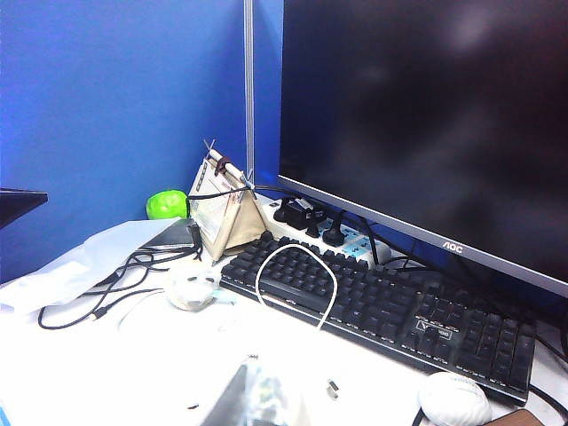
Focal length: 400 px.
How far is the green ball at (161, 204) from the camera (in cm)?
73.0
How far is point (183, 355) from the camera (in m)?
0.511
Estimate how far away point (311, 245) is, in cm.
67.6
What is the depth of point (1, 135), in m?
0.568
